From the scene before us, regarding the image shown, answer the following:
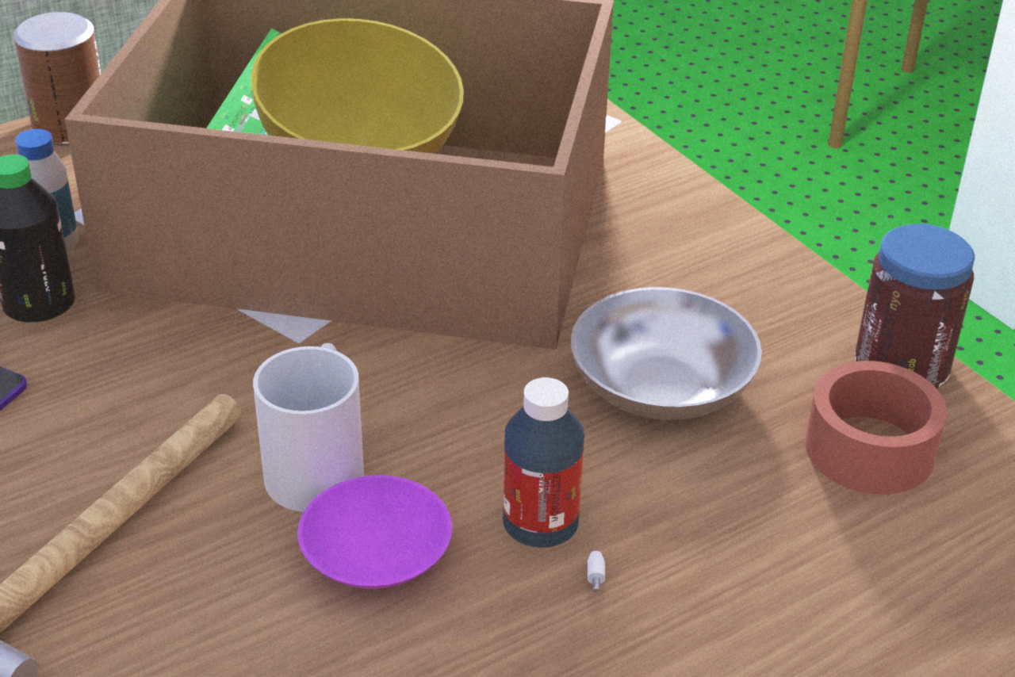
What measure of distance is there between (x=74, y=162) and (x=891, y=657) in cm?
73.5

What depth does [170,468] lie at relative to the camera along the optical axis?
1.132m

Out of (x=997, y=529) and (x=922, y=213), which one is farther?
(x=922, y=213)

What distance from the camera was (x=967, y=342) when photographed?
2.617 meters

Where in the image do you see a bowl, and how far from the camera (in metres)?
(665, 352), 1.271 metres

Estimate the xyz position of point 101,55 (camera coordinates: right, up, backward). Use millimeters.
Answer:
(-461, 321, -1754)

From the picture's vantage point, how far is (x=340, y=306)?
1.291 metres

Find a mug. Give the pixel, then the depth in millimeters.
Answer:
[308, 437], 1080 millimeters

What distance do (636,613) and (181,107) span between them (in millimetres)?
689

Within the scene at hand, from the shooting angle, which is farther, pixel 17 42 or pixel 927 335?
pixel 17 42

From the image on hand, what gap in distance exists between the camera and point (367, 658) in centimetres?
102.1

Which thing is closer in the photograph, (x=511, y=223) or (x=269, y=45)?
(x=511, y=223)

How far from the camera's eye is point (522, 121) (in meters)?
1.488

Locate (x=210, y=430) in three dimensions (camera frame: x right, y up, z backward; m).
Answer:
(-0.223, -0.069, -1.164)

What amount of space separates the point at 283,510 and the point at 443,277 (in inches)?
9.54

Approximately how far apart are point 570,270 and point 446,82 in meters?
0.194

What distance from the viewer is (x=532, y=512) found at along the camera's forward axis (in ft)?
3.547

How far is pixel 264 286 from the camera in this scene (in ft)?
4.242

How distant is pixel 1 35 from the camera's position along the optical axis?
1.676 metres
